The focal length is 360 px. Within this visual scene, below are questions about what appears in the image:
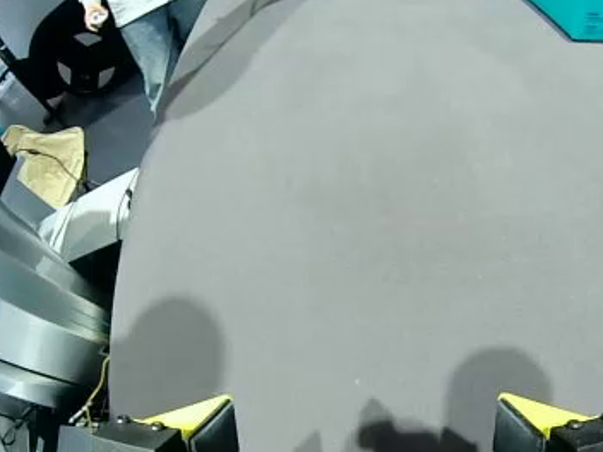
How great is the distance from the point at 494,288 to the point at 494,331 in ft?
0.109

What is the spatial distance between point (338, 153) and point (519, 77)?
23.2cm

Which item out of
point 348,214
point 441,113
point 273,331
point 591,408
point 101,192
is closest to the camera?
point 591,408

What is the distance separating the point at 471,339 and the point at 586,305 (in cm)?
9.6

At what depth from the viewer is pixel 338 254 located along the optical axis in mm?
295

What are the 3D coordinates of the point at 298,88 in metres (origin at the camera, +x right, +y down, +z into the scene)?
(-0.008, -0.174, 0.436)

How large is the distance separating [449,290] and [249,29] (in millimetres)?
575

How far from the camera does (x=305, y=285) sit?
291mm

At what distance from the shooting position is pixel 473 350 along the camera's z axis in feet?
0.720

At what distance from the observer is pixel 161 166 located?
44.9cm

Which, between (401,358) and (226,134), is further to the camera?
(226,134)

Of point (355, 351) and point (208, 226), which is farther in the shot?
point (208, 226)

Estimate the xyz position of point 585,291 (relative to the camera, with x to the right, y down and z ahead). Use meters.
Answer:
(0.210, 0.044, 0.207)

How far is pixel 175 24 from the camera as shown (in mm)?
1154

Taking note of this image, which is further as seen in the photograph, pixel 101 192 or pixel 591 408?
pixel 101 192

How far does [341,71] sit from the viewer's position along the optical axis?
1.411ft

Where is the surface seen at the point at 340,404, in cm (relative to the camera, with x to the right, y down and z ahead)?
(2.4, 12.5, 23.2)

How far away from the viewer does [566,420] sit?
0.210 feet

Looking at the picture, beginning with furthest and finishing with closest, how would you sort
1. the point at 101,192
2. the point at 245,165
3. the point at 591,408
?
1. the point at 101,192
2. the point at 245,165
3. the point at 591,408

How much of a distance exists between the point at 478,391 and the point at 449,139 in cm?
22.9

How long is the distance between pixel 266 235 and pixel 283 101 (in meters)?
0.189

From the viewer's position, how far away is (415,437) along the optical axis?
20.3 cm

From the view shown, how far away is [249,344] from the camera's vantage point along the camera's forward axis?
11.04 inches
